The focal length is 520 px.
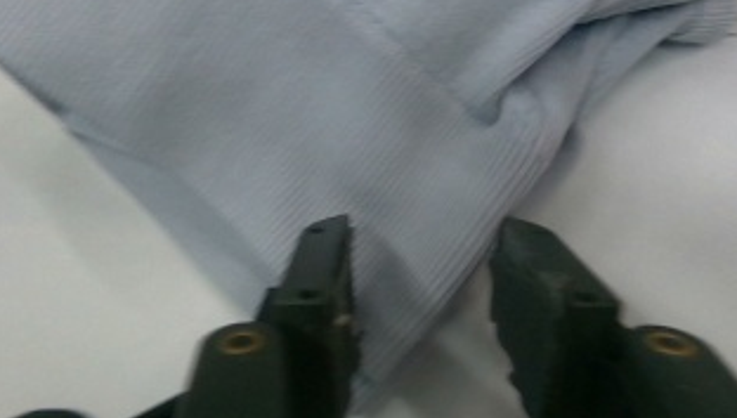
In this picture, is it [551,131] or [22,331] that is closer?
[551,131]

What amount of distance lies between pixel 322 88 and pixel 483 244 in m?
0.050

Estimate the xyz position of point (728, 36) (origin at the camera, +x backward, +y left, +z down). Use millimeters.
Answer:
(-139, -97, -47)

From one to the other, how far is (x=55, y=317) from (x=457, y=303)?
0.108 metres

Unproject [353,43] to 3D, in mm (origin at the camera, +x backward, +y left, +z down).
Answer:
(-118, 3, -37)

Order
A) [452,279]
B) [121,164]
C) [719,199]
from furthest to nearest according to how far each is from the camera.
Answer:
1. [121,164]
2. [719,199]
3. [452,279]

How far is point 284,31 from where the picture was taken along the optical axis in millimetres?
119

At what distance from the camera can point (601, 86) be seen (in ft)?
0.416

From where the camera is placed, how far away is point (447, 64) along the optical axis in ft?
0.387

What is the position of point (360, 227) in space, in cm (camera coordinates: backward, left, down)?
(-10.6, 0.2, 0.4)

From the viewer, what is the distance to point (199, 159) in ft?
0.387

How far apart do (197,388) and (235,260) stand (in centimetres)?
5.9

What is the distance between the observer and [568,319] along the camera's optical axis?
0.069 metres

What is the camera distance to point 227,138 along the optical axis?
0.385ft

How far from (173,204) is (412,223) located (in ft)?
0.214

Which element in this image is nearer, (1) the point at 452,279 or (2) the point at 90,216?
(1) the point at 452,279

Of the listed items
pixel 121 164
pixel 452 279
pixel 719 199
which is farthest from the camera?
pixel 121 164

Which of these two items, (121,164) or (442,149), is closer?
(442,149)

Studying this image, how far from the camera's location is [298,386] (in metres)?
0.071

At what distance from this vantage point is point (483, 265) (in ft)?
0.349

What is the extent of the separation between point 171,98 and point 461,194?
68 millimetres

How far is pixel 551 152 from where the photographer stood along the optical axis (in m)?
0.111

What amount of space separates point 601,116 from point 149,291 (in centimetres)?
12.5
